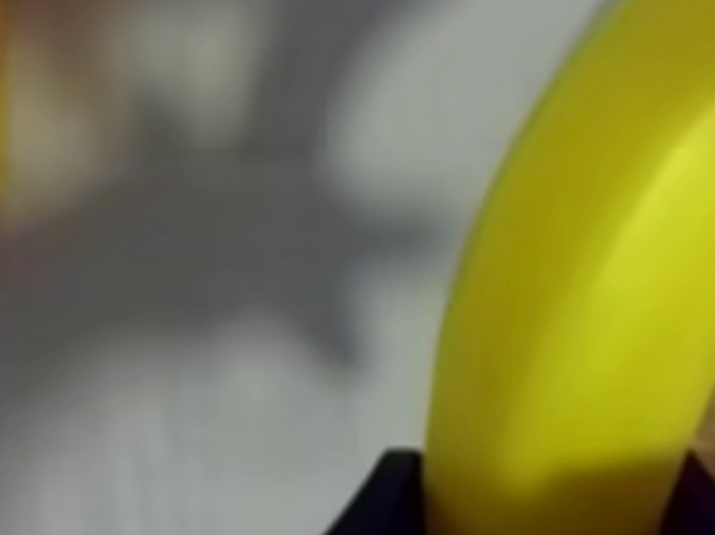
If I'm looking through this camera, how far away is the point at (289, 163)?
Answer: 332 millimeters
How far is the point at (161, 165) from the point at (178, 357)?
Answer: 70 millimeters
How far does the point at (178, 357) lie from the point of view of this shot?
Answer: 344 millimeters
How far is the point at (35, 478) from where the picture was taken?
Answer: 353 millimeters
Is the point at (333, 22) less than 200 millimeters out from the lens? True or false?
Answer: false
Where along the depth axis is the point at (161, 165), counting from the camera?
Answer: 334 millimeters
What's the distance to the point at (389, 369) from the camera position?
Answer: 341 millimeters
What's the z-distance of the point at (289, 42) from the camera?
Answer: 326 millimeters
